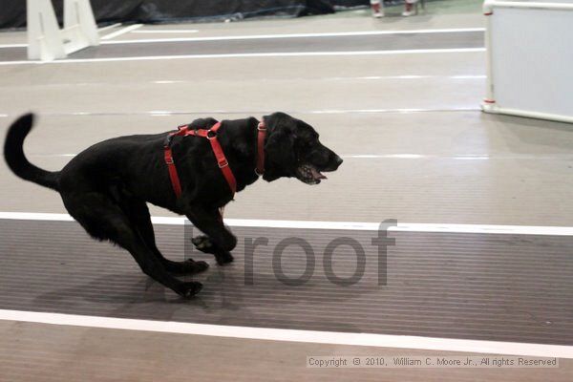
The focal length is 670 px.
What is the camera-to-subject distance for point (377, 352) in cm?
256

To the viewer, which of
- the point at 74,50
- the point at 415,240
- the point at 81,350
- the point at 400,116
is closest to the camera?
the point at 81,350

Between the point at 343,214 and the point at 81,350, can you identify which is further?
the point at 343,214

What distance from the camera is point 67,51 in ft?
29.1

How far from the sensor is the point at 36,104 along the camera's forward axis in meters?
6.75

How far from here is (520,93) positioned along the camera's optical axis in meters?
5.18

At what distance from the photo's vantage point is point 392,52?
24.9 feet

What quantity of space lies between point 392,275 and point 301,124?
2.75 feet

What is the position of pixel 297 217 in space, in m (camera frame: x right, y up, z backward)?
(0.06, -0.15, -3.84)

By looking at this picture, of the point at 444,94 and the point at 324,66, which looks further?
the point at 324,66

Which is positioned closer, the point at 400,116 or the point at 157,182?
the point at 157,182

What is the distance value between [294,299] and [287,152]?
67 cm

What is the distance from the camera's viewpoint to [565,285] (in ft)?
9.60

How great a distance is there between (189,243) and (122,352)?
1.01 m

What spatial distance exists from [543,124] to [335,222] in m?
2.19

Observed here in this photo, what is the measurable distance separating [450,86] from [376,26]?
3091 millimetres

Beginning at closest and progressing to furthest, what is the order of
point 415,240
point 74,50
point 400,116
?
point 415,240 < point 400,116 < point 74,50

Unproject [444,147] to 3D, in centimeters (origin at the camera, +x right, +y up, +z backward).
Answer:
(113, 31, -477)

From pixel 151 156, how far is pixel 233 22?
767 cm

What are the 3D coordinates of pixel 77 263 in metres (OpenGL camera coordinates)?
(-1.10, -0.38, -3.50)

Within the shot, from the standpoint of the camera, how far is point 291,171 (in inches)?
114

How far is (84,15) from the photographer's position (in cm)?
897

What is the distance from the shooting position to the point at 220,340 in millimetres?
2727
